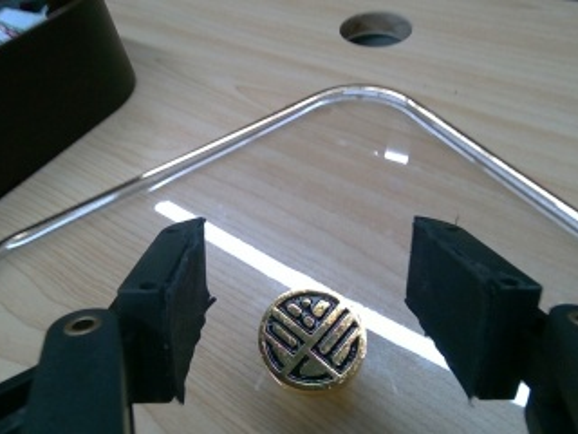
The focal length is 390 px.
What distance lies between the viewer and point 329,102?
234 millimetres

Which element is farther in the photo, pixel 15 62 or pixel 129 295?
pixel 15 62

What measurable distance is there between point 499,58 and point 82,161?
0.259 meters

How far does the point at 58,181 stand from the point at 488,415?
0.224 meters

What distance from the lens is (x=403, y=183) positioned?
19.2cm

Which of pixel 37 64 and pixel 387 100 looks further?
pixel 387 100

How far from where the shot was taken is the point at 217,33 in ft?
0.967

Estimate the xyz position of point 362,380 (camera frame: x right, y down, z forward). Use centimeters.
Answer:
(2.5, 5.7, 13.8)

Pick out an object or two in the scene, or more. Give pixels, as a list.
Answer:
- clear lid [472,172]

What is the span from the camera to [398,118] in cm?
22.1

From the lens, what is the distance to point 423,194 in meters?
0.187

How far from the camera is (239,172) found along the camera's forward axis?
20.4cm

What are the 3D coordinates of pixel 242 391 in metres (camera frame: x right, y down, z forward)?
(-0.016, 0.062, 0.138)

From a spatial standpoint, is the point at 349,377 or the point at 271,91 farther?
the point at 271,91

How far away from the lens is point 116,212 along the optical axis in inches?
7.63

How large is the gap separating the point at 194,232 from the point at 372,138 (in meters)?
0.143

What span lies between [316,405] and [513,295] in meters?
0.087

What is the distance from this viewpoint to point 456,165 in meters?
0.197
